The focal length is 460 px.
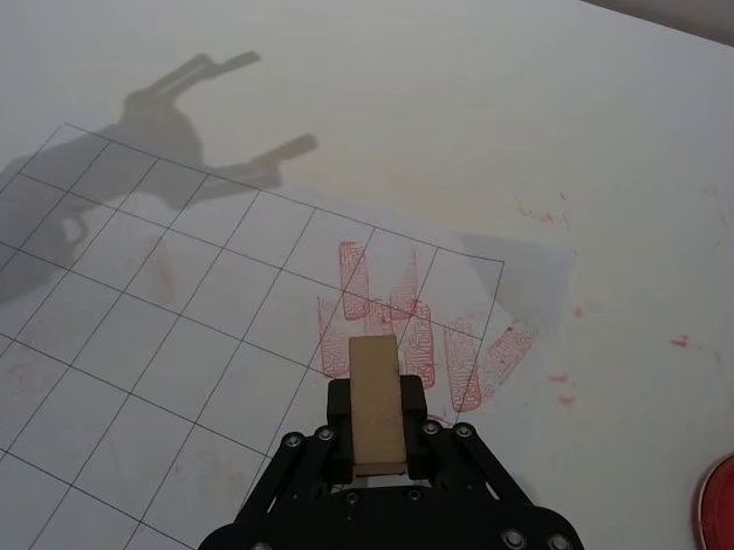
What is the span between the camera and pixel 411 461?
0.471 feet

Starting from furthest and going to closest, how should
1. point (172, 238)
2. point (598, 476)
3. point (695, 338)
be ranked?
point (172, 238)
point (695, 338)
point (598, 476)

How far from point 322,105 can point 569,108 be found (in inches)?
5.38

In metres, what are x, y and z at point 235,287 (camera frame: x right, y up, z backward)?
(-0.061, -0.006, -0.215)

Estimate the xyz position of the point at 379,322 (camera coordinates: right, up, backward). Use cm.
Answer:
(0.6, -2.1, -20.4)

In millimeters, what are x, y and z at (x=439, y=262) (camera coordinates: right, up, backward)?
(34, 6, -216)

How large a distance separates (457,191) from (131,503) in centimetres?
19.8

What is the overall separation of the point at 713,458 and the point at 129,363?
0.246 metres

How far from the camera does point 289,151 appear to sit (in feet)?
0.800

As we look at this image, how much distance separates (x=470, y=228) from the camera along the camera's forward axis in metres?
0.224

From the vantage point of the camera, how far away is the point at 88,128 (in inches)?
10.11

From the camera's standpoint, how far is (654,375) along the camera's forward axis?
193 millimetres

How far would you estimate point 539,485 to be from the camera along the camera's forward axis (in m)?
0.175

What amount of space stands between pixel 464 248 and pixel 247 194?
0.368 ft

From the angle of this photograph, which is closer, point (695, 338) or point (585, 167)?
point (695, 338)

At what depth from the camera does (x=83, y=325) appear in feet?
0.692

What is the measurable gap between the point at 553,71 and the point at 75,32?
292mm

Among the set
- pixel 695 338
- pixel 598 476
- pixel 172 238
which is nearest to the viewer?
pixel 598 476

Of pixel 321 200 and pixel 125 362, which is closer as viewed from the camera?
pixel 125 362

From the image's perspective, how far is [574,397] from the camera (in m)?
0.189

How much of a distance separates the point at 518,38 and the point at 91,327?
28.2 cm

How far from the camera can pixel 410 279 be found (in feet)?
0.696

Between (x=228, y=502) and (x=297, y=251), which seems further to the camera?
(x=297, y=251)
